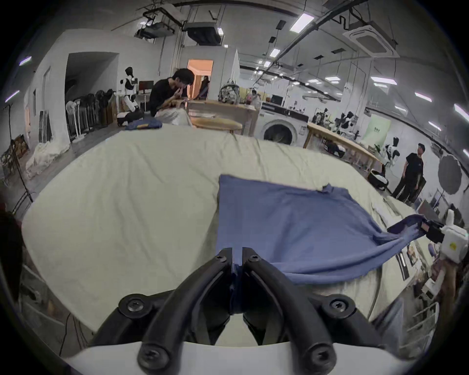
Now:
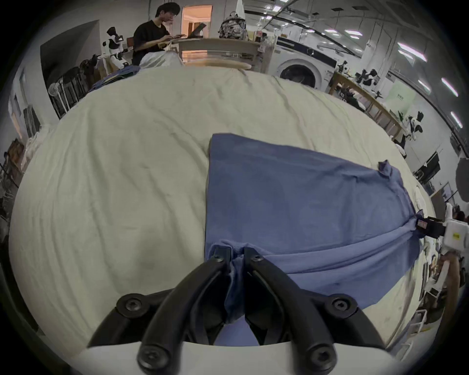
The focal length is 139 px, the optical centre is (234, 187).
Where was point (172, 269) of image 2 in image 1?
[206, 216]
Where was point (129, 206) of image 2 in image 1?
[186, 197]
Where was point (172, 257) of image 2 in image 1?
[206, 213]
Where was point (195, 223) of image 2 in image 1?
[215, 203]
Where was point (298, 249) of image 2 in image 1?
[257, 217]
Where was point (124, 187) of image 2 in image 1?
[182, 190]
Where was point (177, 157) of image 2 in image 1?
[206, 182]
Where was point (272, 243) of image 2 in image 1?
[245, 213]
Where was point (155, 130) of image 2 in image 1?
[193, 170]
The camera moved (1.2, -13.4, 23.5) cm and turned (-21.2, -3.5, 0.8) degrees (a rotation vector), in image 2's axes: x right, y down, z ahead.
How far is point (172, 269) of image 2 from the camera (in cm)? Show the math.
In image 1: (206, 216)
Lens distortion: too large to triangulate
Depth by eye ~ 11.2 cm
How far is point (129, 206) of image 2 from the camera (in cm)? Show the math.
In image 1: (186, 197)
Lens distortion: too large to triangulate
Depth by eye ~ 13.3 cm
